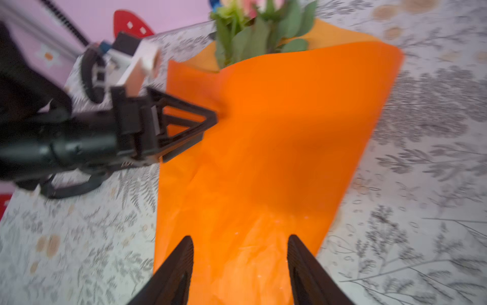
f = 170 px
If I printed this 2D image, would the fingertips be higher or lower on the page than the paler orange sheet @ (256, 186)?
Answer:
lower
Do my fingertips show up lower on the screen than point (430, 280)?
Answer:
no
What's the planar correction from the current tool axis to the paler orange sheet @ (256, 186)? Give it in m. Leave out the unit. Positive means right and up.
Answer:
[0.021, -0.045]
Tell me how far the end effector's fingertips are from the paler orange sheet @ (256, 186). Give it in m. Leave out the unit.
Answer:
0.115
